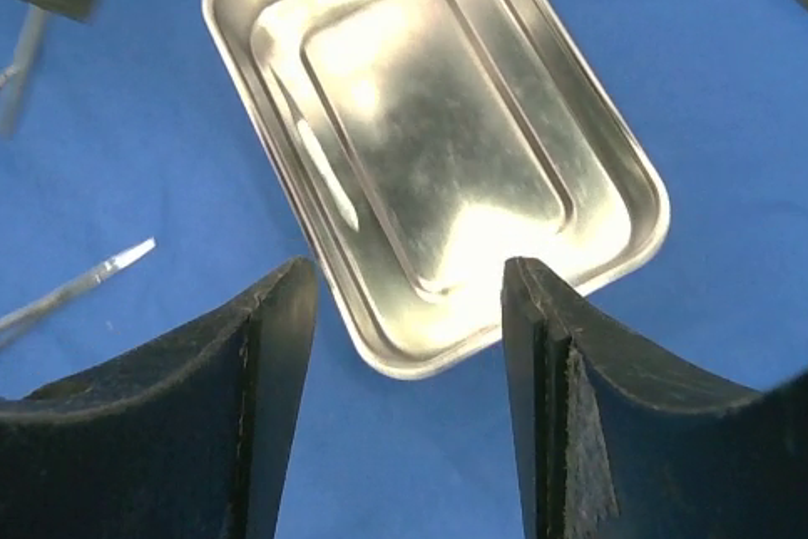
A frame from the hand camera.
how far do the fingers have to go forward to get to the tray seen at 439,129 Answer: ~17 cm.
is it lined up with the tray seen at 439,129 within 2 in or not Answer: No.
